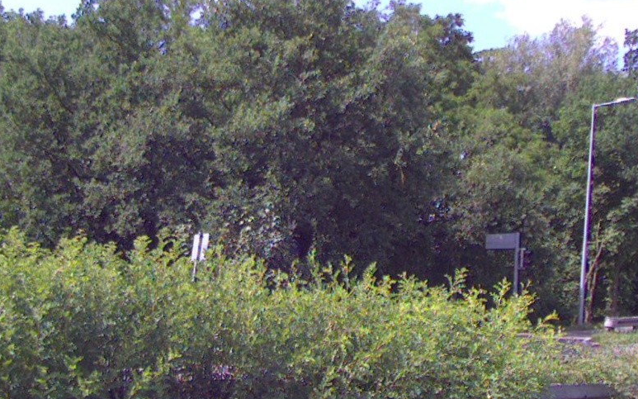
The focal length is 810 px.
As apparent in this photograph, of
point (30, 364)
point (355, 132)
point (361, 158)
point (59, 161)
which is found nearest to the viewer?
point (30, 364)

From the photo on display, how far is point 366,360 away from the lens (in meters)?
4.65

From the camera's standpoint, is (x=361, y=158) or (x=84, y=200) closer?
(x=361, y=158)

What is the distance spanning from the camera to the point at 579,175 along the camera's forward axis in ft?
127

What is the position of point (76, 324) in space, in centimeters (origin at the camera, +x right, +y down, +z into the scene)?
(-110, 53, 353)

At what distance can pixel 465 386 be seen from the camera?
4.59m

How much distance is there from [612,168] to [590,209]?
13.1ft

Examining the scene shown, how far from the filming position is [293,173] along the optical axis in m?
25.3

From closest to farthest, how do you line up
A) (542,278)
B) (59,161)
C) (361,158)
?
(361,158) < (59,161) < (542,278)

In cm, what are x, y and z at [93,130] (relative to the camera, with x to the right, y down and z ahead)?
(-652, -192, 2322)

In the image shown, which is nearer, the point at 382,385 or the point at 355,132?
the point at 382,385

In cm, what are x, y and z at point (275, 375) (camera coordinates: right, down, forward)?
(-23, 89, 423)

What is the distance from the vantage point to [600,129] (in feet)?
115

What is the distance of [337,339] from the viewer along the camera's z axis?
454cm

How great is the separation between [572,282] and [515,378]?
33.0m

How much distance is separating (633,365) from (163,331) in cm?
405

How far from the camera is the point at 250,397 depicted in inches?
164

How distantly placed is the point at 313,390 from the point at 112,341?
3.60 feet

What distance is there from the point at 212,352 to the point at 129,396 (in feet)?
2.00

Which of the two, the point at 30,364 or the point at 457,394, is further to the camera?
the point at 457,394

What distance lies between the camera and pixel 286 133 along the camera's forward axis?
21187 millimetres

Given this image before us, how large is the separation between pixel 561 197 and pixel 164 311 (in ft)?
121

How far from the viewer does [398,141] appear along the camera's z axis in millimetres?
22593
